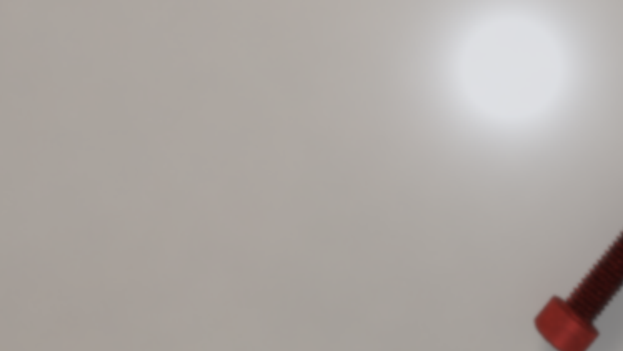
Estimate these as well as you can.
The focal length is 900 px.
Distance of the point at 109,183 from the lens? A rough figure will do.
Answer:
around 0.16 m
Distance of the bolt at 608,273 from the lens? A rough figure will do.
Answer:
around 0.13 m
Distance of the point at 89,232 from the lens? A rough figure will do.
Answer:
around 0.16 m
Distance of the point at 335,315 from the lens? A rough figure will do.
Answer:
around 0.15 m
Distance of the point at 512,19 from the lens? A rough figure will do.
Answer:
around 0.14 m
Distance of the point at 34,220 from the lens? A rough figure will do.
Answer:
around 0.16 m
